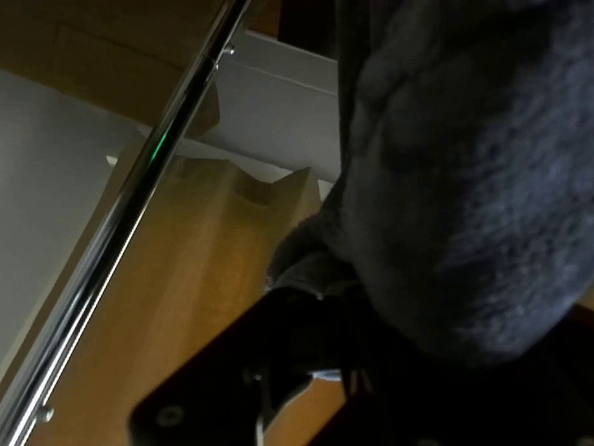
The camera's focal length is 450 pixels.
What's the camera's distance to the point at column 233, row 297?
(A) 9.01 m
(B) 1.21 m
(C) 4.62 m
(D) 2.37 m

(B) 1.21 m

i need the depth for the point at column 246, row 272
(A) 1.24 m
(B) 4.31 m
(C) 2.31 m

(A) 1.24 m

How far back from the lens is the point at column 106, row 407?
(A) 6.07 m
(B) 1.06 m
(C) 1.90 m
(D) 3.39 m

(B) 1.06 m

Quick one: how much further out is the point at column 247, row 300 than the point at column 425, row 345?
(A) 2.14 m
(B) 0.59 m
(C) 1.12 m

(C) 1.12 m

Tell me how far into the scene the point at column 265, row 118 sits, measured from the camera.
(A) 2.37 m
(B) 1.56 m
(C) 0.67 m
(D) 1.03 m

(B) 1.56 m

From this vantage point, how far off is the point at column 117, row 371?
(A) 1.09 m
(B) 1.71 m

(A) 1.09 m

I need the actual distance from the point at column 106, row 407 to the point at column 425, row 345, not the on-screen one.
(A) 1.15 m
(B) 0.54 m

(A) 1.15 m

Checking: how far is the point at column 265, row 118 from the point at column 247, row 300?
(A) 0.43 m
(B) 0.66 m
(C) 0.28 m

(B) 0.66 m

